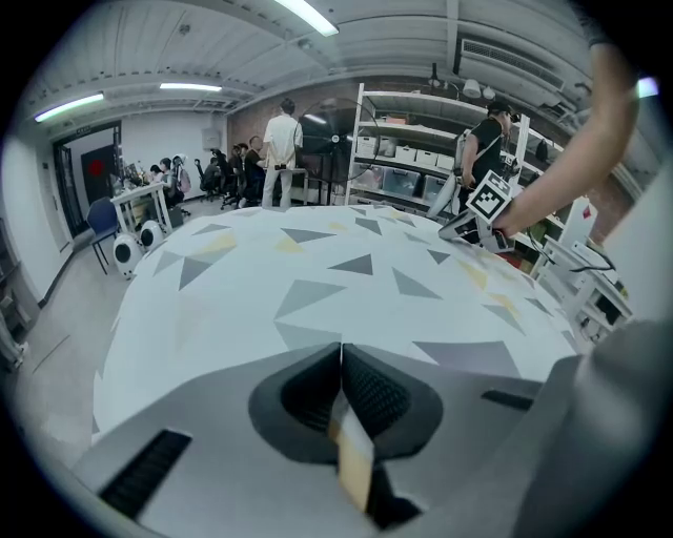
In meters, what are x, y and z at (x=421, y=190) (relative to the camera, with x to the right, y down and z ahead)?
(0.992, -0.923, 1.615)

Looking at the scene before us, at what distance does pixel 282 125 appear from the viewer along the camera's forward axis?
4.692ft

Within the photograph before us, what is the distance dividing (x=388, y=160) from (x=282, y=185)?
1369 mm

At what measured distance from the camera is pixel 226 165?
2181mm

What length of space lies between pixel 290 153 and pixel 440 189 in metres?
1.781

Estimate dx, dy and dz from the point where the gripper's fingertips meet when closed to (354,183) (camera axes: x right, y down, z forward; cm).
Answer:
(23.7, -119.3, 182.7)

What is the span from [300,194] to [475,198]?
3.246m

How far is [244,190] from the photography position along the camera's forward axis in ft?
6.939

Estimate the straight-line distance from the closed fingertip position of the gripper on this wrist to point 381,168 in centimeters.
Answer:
205.7

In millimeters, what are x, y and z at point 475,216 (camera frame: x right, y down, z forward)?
(292, -110, 260)

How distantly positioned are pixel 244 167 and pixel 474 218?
2.780 m

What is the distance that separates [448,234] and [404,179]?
5.354 ft

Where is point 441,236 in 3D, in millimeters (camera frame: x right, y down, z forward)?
(261, -81, 349)

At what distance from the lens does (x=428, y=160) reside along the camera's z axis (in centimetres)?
140.4

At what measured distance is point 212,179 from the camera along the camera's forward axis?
292.4 cm

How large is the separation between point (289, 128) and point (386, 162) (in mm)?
1235

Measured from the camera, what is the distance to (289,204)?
80.19 inches

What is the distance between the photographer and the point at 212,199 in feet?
10.674

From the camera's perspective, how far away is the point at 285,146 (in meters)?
1.568

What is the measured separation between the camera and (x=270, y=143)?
59.10 inches
